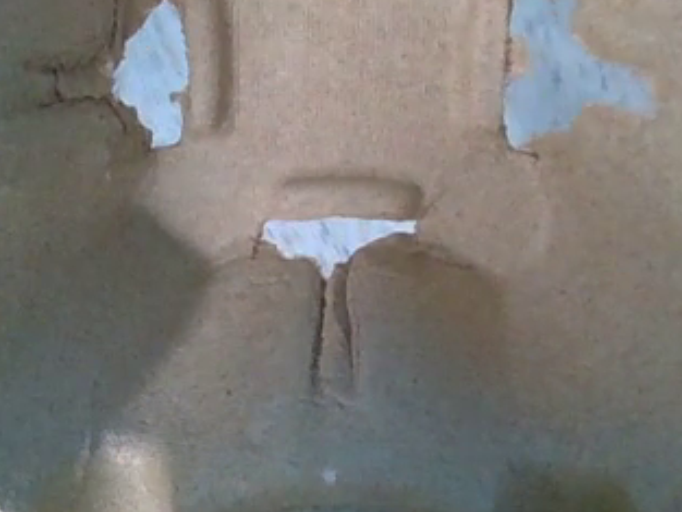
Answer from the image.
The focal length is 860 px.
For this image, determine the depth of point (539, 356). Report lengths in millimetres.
97 millimetres.
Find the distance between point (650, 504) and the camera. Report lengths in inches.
3 inches.
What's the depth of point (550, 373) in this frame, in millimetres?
95 millimetres.
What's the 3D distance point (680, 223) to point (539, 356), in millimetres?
21 millimetres.
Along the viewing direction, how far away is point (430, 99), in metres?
0.11 metres.
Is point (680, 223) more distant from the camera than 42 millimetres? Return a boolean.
True
